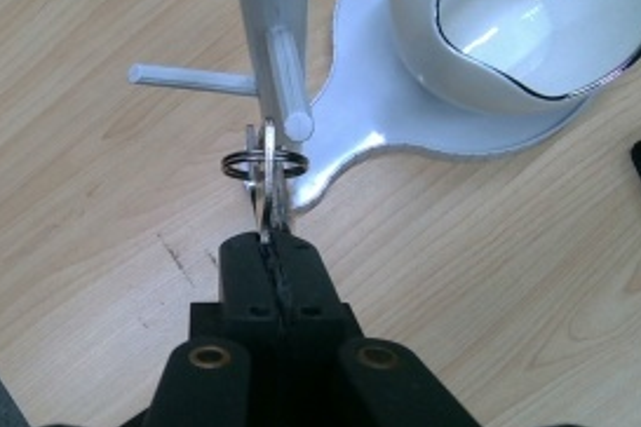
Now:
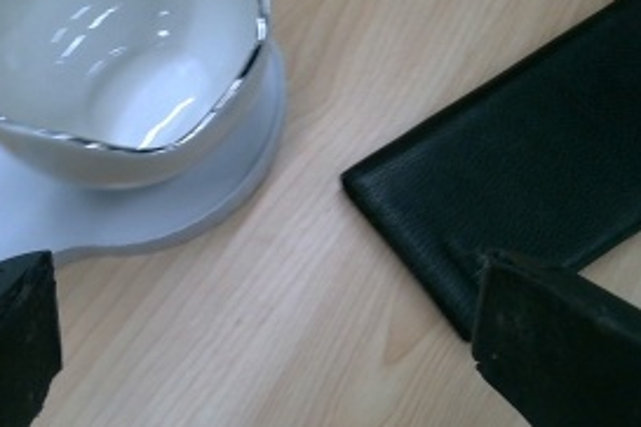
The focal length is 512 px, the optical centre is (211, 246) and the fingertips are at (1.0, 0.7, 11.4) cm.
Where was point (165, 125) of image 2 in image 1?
[512, 67]
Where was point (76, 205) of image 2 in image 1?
[410, 106]
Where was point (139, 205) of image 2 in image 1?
[461, 122]
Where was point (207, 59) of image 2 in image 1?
[554, 11]
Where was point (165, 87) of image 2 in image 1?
[512, 24]
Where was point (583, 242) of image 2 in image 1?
out of view
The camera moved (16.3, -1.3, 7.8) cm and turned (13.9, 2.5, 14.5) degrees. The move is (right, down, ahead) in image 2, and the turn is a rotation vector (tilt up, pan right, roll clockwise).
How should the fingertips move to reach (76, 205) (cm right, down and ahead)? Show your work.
Match in image 1: (410, 106)
Lens distortion: small
With the camera's turn undone = (410, 106) rotated by (-13.9, -2.5, -14.5) degrees = (353, 194)
Parallax in x = 353 - 76 = 277 px
Pixels from centre = 353 - 211 = 142 px
Depth = (focal length * move right - pixels from centre * move ahead) / parallax = (512 * 16.3 - 142 * 7.8) / 277 = (8345.6 - 1107.6) / 277 = 7238 / 277 = 26.1 cm
Right of the camera = (x - centre x) * depth / focal length = (76 - 211) * 26.1 / 512 = -6.9 cm
Down from the camera = (y - centre y) * depth / focal length = (205 - 246) * 26.1 / 512 = -2.1 cm
From the fingertips = (right, down, depth) - fingertips = (-6.9, -2.1, 26.1) - (1.0, 0.7, 11.4) = (-7.9, -2.8, 14.7) cm
Between the fingers? no
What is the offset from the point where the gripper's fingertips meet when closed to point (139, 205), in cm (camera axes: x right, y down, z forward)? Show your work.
Match in image 1: (461, 122)
Lens distortion: small
With the camera's turn undone = (461, 122) rotated by (-13.9, -2.5, -14.5) degrees = (403, 196)
Parallax in x = 403 - 139 = 264 px
Pixels from centre = 403 - 211 = 192 px
Depth = (focal length * move right - pixels from centre * move ahead) / parallax = (512 * 16.3 - 192 * 7.8) / 264 = (8345.6 - 1497.6) / 264 = 6848 / 264 = 25.9 cm
Right of the camera = (x - centre x) * depth / focal length = (139 - 211) * 25.9 / 512 = -3.6 cm
Down from the camera = (y - centre y) * depth / focal length = (205 - 246) * 25.9 / 512 = -2.1 cm
From the fingertips = (right, down, depth) - fingertips = (-3.6, -2.1, 25.9) - (1.0, 0.7, 11.4) = (-4.6, -2.8, 14.5) cm
Between the fingers? no
